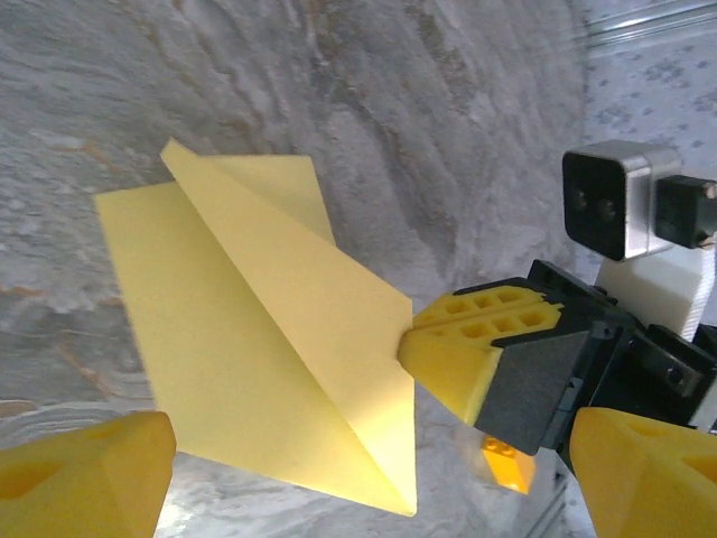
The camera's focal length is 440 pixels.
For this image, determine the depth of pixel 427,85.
approximately 31.1cm
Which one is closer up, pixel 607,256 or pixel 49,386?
pixel 49,386
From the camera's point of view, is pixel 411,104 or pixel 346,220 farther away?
pixel 411,104
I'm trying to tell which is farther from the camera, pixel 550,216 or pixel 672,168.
pixel 550,216
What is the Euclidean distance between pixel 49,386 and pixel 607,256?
approximately 20.9cm
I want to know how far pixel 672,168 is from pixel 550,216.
approximately 42.7cm
